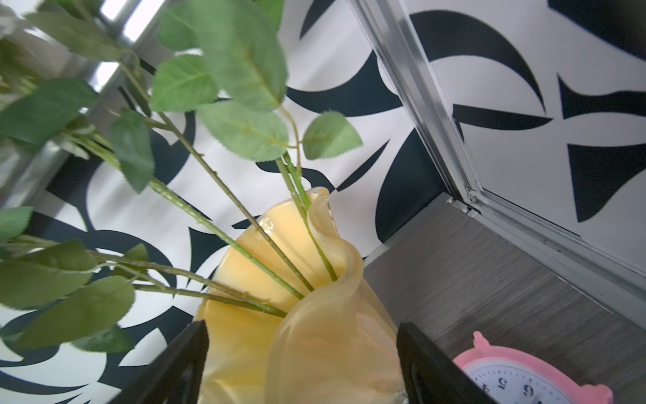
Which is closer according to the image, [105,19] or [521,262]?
[105,19]

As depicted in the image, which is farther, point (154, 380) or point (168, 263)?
point (168, 263)

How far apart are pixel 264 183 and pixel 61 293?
217 millimetres

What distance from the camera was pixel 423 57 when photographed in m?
0.255

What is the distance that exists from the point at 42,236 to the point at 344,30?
452 mm

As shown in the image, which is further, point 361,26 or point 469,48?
point 361,26

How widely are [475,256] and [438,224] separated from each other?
6.9 cm

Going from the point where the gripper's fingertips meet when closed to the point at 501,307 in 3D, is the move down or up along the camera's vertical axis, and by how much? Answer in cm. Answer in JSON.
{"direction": "down", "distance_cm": 5.1}

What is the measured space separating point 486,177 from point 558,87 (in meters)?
0.186

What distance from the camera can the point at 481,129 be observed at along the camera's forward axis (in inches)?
10.54

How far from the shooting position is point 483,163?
314 millimetres

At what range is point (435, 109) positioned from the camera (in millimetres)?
291

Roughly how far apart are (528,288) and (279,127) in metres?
0.289

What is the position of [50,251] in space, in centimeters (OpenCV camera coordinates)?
(-17.0, 2.9, 14.7)

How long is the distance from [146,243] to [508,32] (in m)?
0.451

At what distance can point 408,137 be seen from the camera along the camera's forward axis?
339 millimetres

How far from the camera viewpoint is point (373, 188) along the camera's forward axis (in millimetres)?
362

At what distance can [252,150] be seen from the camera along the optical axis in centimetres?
13.9

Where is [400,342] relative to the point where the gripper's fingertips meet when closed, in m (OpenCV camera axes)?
(0.035, 0.002, -0.004)

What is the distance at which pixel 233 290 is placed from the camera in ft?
0.634

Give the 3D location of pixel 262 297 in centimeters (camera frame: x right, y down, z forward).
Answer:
(-4.3, 7.8, 20.1)

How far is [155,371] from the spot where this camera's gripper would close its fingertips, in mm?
55

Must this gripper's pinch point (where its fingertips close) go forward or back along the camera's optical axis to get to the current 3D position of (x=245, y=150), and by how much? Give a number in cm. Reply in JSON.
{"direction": "forward", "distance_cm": 4.3}

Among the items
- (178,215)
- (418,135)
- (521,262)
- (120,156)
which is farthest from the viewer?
(418,135)

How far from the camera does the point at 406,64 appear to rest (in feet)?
0.859

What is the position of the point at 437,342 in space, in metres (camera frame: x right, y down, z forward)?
(0.144, 0.147, 0.255)

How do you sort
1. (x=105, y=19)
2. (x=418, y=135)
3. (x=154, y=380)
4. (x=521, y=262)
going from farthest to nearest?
(x=418, y=135) → (x=521, y=262) → (x=105, y=19) → (x=154, y=380)
